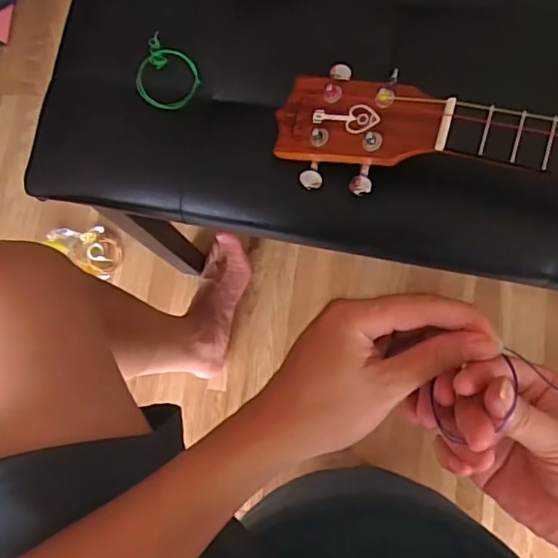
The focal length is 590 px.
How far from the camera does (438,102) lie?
15.29 inches

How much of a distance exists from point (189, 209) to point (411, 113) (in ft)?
0.596

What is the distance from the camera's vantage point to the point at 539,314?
0.909 meters

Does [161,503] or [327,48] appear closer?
[161,503]

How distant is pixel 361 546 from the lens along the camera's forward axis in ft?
1.554

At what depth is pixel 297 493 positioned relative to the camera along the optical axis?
0.674 metres

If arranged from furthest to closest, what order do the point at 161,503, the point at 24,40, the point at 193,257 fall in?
the point at 24,40
the point at 193,257
the point at 161,503

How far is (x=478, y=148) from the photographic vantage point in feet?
1.228

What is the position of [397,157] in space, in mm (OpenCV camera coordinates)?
(81, -83, 399)

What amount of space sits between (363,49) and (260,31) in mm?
85

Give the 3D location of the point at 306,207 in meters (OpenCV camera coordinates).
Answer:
(0.021, -0.054, 0.447)

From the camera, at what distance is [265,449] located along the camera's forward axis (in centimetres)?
30.3

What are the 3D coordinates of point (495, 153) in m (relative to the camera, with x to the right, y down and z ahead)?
(0.137, -0.080, 0.372)

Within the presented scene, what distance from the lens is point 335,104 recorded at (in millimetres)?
425

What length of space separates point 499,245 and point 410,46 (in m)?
0.174

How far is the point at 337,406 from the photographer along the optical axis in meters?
0.299

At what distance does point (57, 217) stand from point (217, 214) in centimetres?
69.3

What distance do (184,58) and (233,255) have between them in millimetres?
437

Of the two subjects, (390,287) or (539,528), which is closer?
(539,528)

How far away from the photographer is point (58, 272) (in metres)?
0.475

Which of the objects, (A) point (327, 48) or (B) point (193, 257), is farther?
(B) point (193, 257)

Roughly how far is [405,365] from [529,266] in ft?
0.616

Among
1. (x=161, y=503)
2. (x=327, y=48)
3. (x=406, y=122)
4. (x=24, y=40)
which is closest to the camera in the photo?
(x=161, y=503)
